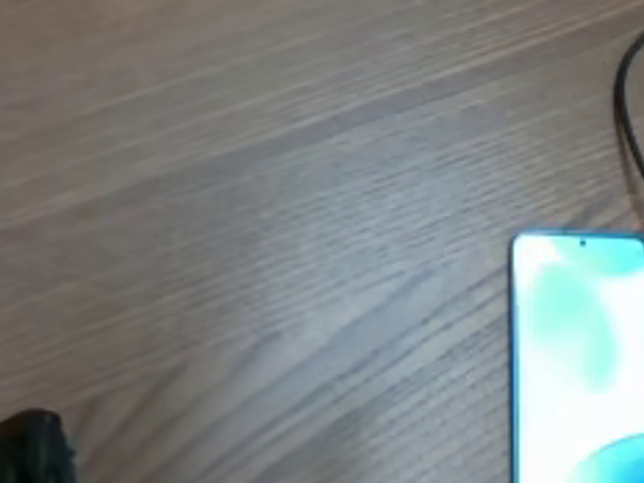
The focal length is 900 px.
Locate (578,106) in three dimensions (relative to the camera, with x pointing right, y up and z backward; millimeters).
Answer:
(143, 74, -486)

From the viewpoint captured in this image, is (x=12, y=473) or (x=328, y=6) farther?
(x=328, y=6)

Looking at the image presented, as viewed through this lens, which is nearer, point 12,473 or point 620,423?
point 12,473

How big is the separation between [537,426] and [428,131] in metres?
0.161

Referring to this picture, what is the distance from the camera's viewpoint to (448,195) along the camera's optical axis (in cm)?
47.3

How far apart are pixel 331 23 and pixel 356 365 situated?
180mm

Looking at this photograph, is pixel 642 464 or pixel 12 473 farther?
pixel 642 464

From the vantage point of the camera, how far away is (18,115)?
47.2 cm

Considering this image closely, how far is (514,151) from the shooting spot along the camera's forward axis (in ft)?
1.572

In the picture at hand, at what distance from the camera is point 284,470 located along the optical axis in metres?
0.447

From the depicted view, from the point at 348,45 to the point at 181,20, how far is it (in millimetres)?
86

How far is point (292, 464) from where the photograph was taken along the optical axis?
44.8 centimetres

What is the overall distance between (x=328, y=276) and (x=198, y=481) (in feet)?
0.360

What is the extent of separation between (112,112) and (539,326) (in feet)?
0.784

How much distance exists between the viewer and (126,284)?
460mm

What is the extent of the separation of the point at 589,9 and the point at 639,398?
0.721 feet

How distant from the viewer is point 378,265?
1.529 feet

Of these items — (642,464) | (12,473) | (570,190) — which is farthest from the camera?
(570,190)

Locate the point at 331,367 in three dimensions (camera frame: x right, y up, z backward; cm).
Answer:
(0.7, -6.0, -45.6)

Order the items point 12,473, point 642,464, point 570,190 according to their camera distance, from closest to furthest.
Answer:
point 12,473
point 642,464
point 570,190

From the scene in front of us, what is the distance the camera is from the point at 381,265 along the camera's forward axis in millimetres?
466

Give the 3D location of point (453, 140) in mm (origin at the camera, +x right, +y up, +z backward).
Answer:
(71, 54, -479)

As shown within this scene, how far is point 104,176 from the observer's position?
46.9 cm
